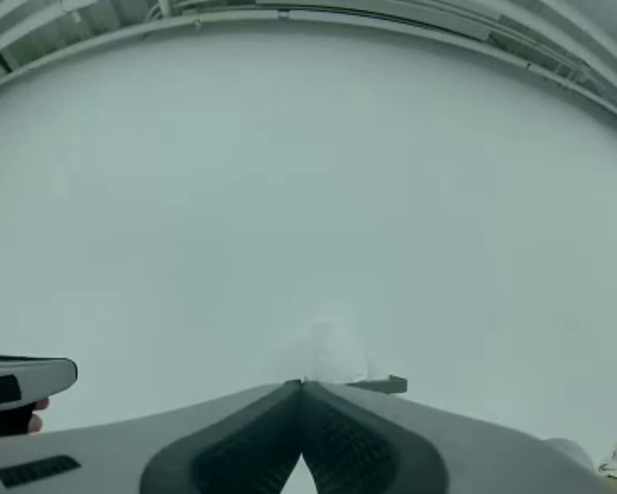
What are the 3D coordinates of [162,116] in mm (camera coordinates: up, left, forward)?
(452, 499, 743)

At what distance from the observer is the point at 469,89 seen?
37.85 inches

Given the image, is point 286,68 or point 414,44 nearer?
point 286,68

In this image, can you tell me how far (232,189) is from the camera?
628 mm

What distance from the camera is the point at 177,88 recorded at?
813mm

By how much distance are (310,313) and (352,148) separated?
485 millimetres

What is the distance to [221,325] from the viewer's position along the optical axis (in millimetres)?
498

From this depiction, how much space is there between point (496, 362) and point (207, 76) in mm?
1315

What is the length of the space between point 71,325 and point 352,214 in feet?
2.475

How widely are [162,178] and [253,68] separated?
61.2cm

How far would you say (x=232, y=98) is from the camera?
0.790 meters

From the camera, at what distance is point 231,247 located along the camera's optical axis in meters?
0.564

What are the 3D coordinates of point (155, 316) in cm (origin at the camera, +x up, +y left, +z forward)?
(-15.3, 33.5, 49.3)

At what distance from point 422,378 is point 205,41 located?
156.3 cm

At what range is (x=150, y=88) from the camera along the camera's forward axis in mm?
817

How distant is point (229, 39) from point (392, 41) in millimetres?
825

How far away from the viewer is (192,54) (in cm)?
92.6

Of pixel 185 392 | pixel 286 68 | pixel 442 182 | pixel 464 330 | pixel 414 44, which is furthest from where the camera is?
pixel 414 44

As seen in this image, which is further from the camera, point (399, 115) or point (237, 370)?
point (399, 115)

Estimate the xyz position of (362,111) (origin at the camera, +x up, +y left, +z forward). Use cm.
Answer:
(45.8, -18.4, 79.7)

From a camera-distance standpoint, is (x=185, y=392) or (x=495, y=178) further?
(x=495, y=178)

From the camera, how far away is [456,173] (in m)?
0.715

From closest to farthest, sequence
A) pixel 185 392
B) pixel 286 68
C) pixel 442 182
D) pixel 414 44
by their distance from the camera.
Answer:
pixel 185 392
pixel 442 182
pixel 286 68
pixel 414 44
